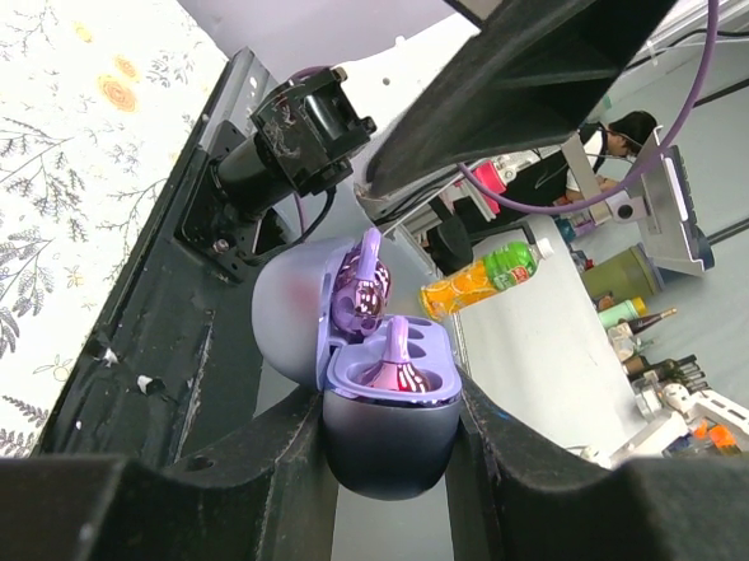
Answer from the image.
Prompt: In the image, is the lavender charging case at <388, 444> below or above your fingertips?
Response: The lavender charging case at <388, 444> appears below the fingertips in the image.

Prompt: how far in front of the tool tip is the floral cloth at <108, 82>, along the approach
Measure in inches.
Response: Around 12.5 in to go.

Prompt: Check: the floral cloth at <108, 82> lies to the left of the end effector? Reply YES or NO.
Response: YES

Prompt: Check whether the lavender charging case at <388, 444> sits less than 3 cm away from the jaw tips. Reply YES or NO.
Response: NO

